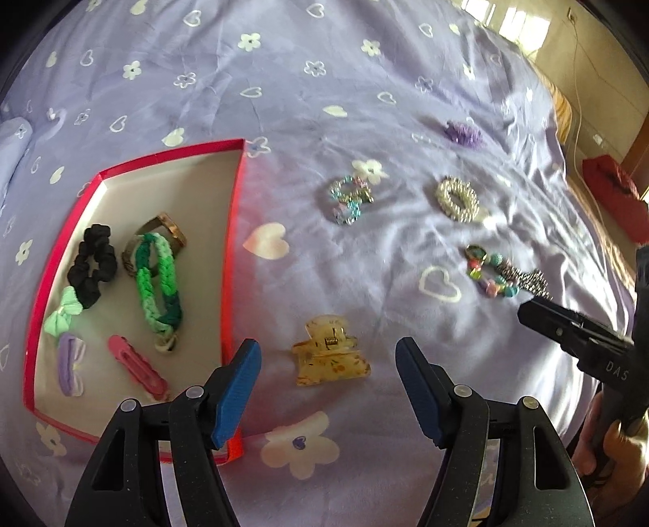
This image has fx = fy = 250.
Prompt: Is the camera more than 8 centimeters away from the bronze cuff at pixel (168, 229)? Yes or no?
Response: yes

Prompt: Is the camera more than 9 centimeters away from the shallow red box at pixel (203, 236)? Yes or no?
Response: yes

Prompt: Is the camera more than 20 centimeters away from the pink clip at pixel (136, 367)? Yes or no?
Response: no

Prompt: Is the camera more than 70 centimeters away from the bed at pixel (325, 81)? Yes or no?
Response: no

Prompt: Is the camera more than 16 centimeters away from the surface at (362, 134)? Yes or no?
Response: yes

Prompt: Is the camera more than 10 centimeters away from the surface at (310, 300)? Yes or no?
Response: yes

